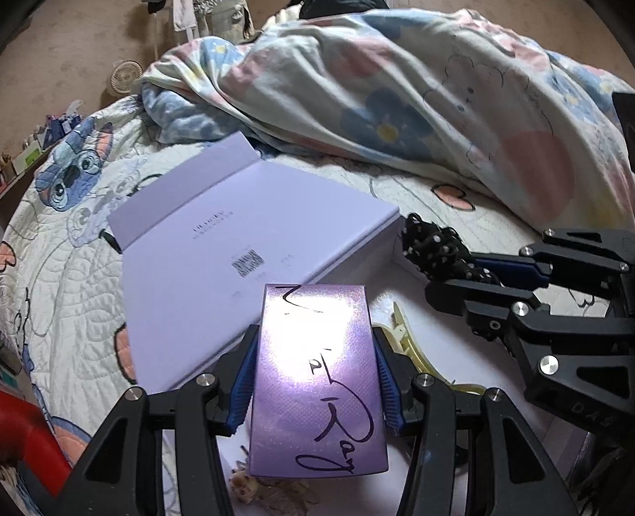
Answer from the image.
- more distant of the lilac gift box at (x=396, y=268) / the shiny purple carton at (x=316, y=383): The lilac gift box.
- distance between the shiny purple carton at (x=316, y=383) and the rumpled floral duvet at (x=417, y=99): 12.9 inches.
- range offset the spot at pixel (x=303, y=219) behind the scrunchie at (x=433, y=243): 3.5 inches.
- closer: the rumpled floral duvet at (x=417, y=99) or the spot at pixel (x=340, y=152): The rumpled floral duvet at (x=417, y=99).
- the scrunchie at (x=433, y=243) to the lilac gift box at (x=396, y=268) dist: 4.4 inches.
- the spot at pixel (x=225, y=147) vs the spot at pixel (x=309, y=288) nearer: The spot at pixel (x=309, y=288).
- the spot at pixel (x=190, y=244) camera depth: 8.1 inches.
- the spot at pixel (x=501, y=383) camera depth: 5.4 inches.
